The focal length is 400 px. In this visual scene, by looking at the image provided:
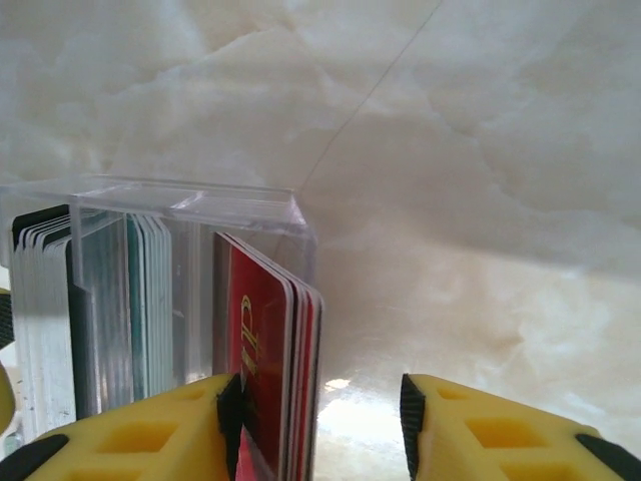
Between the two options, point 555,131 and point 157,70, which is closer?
point 555,131

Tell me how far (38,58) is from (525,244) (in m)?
0.192

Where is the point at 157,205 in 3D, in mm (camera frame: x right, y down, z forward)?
(-55, -13, 133)

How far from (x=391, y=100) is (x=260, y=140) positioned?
4.6 centimetres

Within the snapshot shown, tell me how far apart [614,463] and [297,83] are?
4.91 inches

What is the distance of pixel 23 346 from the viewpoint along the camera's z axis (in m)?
0.120

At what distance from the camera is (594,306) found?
124 mm

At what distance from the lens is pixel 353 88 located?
128 millimetres

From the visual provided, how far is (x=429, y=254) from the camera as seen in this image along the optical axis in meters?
0.133

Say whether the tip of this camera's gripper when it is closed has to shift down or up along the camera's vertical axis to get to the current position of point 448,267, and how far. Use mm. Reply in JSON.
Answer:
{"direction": "up", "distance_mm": 28}

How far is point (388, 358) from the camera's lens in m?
0.143

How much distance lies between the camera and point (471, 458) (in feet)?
0.187

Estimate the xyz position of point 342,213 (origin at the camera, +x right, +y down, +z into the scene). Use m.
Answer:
(0.007, -0.011, 0.137)

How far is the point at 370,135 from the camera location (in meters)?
0.130

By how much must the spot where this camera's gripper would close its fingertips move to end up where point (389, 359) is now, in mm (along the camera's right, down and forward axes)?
(24, 6, 49)

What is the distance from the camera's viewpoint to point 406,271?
0.135 metres

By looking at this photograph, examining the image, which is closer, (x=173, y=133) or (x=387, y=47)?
(x=387, y=47)

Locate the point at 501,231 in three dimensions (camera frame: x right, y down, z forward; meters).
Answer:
(0.058, -0.004, 0.126)

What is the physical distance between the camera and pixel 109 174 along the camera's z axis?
0.155 m

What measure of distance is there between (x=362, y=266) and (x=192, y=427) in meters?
0.085

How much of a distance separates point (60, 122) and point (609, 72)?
0.191 metres

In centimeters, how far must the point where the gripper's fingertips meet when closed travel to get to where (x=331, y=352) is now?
5.4

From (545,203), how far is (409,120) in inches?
1.96

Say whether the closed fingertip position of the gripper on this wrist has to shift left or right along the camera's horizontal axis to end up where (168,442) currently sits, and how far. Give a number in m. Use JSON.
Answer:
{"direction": "left", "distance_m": 0.025}
